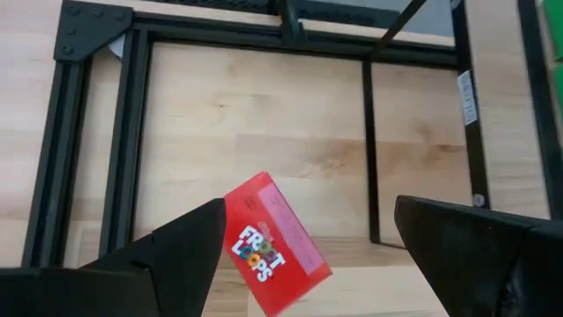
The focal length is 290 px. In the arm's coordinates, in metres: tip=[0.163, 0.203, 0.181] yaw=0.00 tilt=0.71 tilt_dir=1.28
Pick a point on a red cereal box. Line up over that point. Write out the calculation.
Red cereal box: pixel (273, 251)
Where the gripper would land: (278, 225)
Error right in the picture ≈ -0.002 m
Error up in the picture ≈ -0.014 m
Picture right, in the arm's axes = (cos(yaw), sin(yaw)) = (cos(0.00), sin(0.00)) = (1.000, 0.000)
Picture up, in the arm's axes = (-sin(yaw), cos(yaw)) = (0.000, 1.000)
Move = error right × picture right + error up × picture up = -0.002 × (1.000, 0.000) + (-0.014) × (0.000, 1.000) = (-0.002, -0.014) m
Goal = tip + move = (0.163, 0.203) + (-0.002, -0.014) = (0.161, 0.189) m
Length of the move = √((-0.002)² + (-0.014)²) = 0.014 m
Lined up before moving (within 0.02 m)? 0.014 < 0.02, so yes
